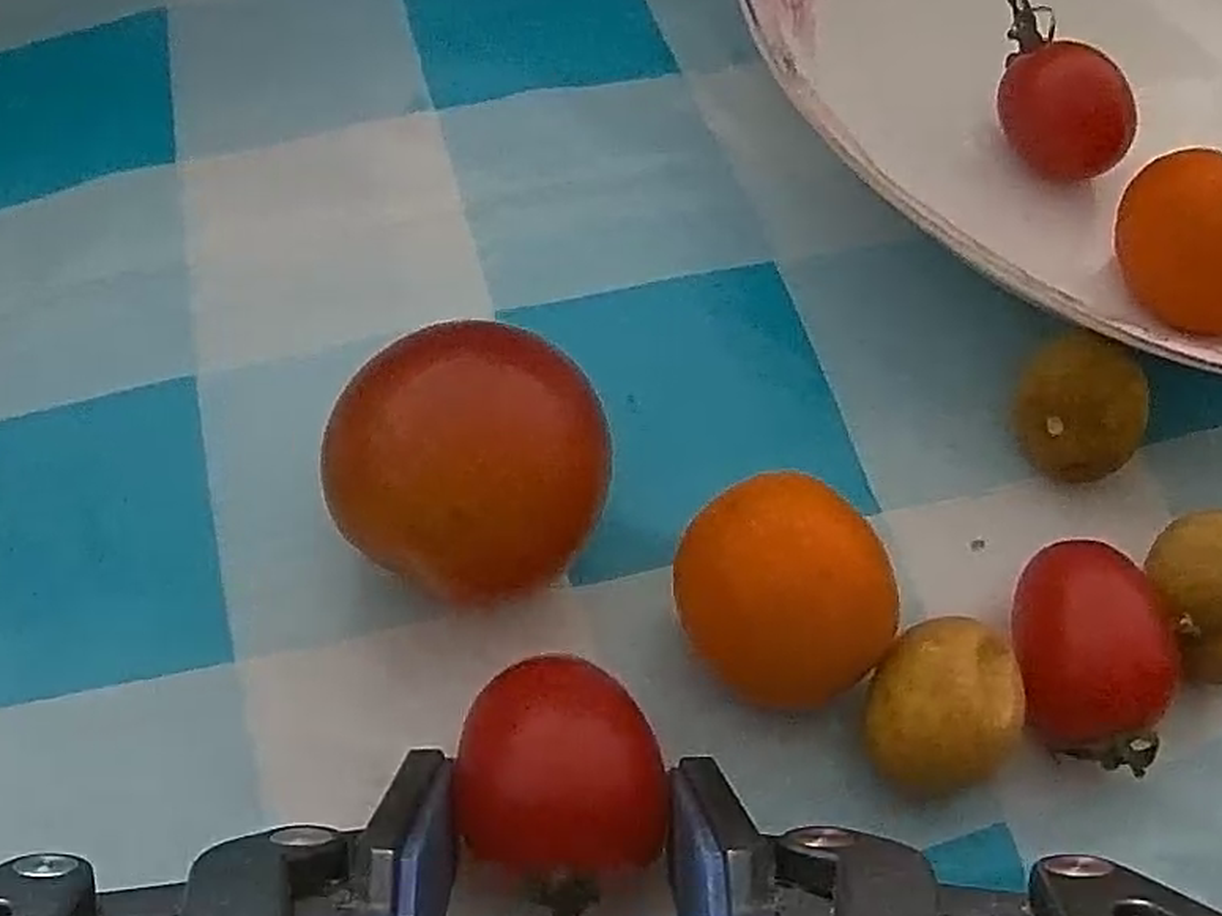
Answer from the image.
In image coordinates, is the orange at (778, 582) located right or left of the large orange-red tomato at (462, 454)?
right
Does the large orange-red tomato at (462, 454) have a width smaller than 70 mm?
Yes.
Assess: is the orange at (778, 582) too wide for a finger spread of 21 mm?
Yes.
